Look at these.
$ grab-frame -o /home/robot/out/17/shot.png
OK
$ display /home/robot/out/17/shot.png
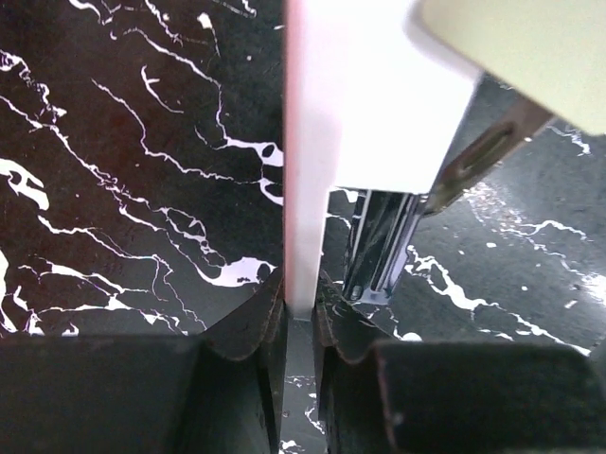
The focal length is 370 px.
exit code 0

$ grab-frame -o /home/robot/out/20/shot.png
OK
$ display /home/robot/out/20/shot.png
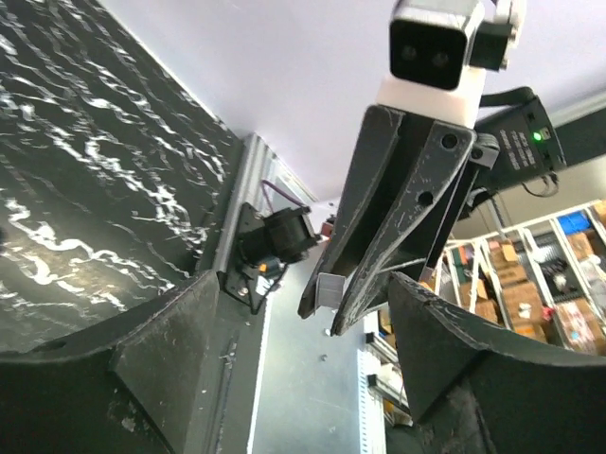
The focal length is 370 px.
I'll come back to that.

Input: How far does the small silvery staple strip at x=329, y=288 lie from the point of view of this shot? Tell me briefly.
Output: Depth: 17.7 centimetres.
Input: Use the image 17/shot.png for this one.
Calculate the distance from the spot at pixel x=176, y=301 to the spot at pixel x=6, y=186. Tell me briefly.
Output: Approximately 10.5 centimetres.
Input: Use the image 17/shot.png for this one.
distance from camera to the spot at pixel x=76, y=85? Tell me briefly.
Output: I'd estimate 17.8 centimetres.
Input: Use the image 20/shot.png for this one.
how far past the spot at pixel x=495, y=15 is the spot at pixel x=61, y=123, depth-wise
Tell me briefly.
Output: About 27.6 centimetres.
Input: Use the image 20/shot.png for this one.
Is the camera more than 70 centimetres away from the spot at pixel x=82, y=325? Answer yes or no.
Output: no
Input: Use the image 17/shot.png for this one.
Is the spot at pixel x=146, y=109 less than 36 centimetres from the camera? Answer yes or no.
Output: yes
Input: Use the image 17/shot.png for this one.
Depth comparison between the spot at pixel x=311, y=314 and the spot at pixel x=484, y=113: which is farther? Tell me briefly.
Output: It would be the spot at pixel x=484, y=113.
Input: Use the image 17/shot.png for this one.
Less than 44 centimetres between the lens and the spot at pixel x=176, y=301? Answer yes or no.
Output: yes
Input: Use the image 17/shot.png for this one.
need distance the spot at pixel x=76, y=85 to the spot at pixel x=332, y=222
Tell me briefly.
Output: Looks like 14.2 centimetres.
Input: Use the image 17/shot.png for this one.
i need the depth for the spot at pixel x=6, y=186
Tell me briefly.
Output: Somewhere near 18.8 centimetres.
